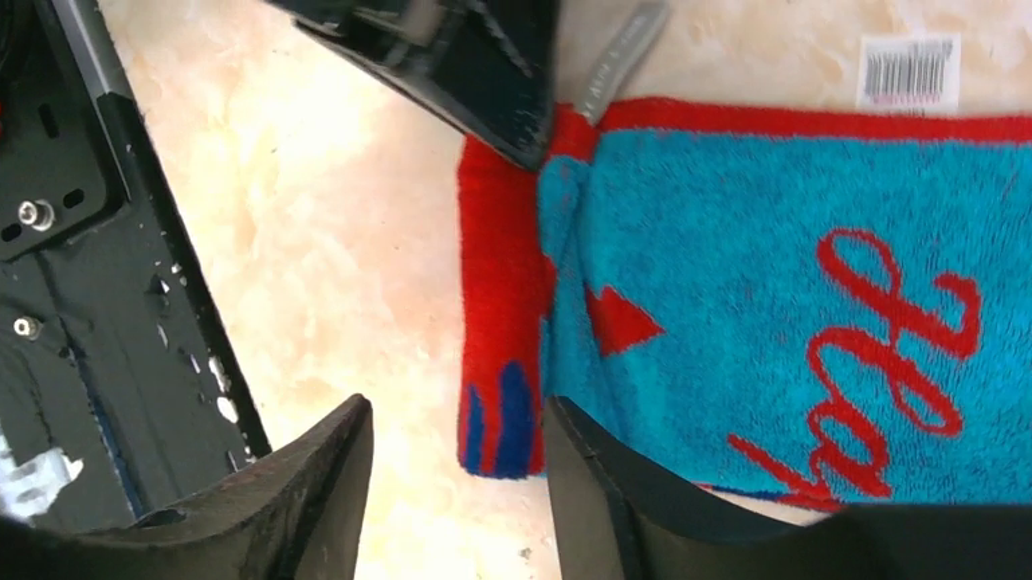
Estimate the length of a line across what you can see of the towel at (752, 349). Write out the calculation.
Real span: about 12.7 cm
Edge pixels: (752, 108), (752, 496)
Span in pixels = 496 - 108 = 388 px
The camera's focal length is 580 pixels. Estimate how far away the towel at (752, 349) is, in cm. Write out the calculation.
Depth = focal length * real span / span in pixels = 580 * 12.7 / 388 = 19.0 cm
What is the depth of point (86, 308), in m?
0.25
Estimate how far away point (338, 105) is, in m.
0.23
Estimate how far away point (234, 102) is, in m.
0.24
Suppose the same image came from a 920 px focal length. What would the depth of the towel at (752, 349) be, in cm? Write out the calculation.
Depth = focal length * real span / span in pixels = 920 * 12.7 / 388 = 30.1 cm
